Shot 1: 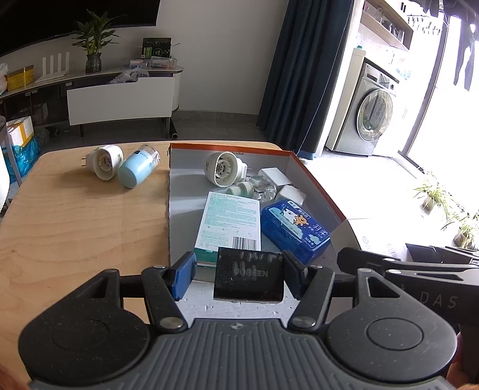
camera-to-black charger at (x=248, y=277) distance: 13.0cm.
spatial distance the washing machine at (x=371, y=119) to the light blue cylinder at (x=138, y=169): 190.9cm.
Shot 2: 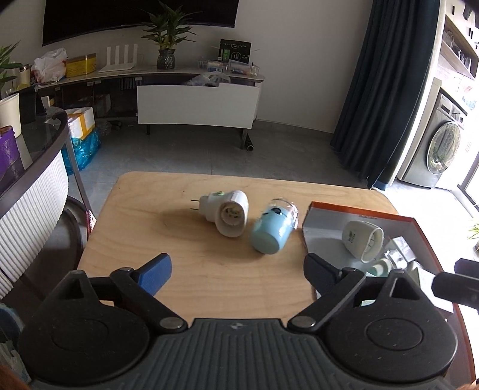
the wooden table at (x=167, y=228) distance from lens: 29.5cm.
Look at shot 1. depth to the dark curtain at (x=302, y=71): 118.0cm.
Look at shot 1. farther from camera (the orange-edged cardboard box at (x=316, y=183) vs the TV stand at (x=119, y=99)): The TV stand.
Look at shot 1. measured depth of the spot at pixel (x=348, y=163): 165.6cm.
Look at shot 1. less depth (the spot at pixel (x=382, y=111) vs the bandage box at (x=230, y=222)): The bandage box at (x=230, y=222).
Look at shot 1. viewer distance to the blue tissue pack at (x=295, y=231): 26.7cm.
